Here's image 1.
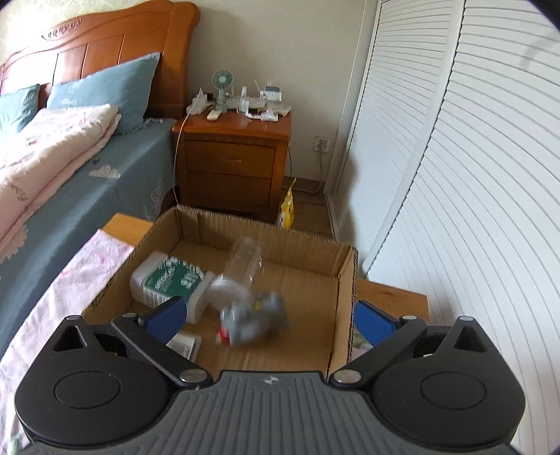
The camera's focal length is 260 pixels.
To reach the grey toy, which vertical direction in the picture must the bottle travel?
down
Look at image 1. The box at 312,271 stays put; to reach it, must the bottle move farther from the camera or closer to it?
closer
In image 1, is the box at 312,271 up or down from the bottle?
down
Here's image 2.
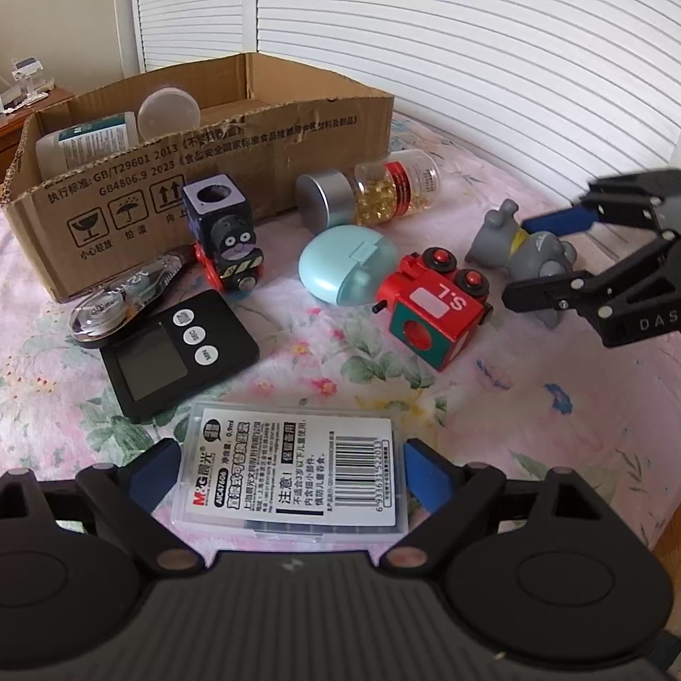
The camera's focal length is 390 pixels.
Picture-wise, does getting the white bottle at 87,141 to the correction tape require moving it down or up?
down
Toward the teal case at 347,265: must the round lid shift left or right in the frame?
right
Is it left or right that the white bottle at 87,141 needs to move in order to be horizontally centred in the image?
right
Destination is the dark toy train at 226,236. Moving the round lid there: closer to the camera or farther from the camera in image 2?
closer
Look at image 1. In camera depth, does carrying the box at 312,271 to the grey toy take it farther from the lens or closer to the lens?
closer
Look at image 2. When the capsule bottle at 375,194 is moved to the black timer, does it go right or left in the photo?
left
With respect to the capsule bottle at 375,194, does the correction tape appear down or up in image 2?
down
